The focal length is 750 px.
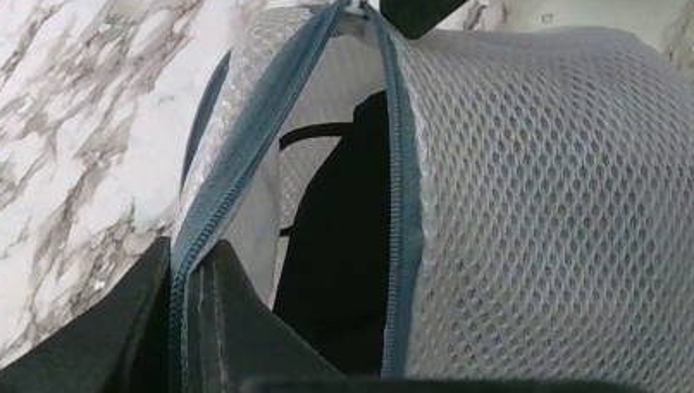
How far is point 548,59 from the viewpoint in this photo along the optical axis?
0.207m

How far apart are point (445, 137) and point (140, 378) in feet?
0.370

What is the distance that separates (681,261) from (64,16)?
497mm

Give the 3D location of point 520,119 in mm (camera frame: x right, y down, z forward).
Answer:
(41, -19, 188)

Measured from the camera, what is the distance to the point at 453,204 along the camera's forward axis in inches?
6.85

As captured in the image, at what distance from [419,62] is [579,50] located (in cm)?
5.7

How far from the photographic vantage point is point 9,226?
0.495m

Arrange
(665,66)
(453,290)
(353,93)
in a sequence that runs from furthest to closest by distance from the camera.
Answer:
(665,66)
(353,93)
(453,290)

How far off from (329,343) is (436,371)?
5.7 centimetres

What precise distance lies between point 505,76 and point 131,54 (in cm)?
37.8

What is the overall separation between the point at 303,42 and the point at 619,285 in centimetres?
9.8

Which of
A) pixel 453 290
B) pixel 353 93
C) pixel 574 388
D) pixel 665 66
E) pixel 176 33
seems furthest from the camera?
pixel 176 33

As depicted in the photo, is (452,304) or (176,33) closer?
(452,304)

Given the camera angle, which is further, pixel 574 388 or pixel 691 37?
pixel 691 37

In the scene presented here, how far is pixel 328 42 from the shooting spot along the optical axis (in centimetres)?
18.6

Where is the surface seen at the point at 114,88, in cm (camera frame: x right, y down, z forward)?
(-16.4, -7.6, 50.6)

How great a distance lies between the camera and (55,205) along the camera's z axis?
0.486m

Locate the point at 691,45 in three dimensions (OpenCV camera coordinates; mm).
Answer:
(154, -69, 366)

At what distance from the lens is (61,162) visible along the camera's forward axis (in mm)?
499

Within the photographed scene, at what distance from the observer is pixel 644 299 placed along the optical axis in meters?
0.202

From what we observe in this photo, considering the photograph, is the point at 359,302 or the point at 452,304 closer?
the point at 452,304

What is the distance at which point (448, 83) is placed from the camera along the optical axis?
0.183 m

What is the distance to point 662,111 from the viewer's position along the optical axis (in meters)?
0.211
